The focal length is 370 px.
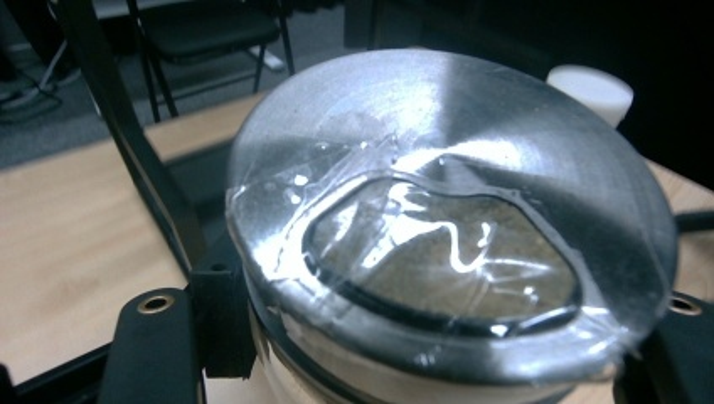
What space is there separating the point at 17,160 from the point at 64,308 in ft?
4.742

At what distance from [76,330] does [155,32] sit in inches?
41.78

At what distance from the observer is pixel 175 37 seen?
1026 millimetres

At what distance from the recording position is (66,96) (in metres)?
1.567

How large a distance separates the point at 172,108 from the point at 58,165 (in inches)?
41.00

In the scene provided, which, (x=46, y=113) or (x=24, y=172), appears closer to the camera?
(x=24, y=172)

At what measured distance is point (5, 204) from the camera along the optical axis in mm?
305

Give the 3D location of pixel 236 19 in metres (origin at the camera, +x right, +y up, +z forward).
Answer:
(-0.380, 0.577, 1.145)

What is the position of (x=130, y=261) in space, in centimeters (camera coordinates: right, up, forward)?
(-17.2, -4.5, 27.5)

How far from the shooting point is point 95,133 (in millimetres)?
1408

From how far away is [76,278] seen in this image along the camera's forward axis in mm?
261

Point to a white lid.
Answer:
(590,90)

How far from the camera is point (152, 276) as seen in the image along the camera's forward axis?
0.267m

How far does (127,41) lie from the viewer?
1804 millimetres

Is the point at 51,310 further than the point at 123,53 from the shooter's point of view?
No

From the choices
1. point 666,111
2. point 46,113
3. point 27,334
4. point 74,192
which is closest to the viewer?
point 27,334

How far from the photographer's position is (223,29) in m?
1.084

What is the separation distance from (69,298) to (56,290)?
0.044ft
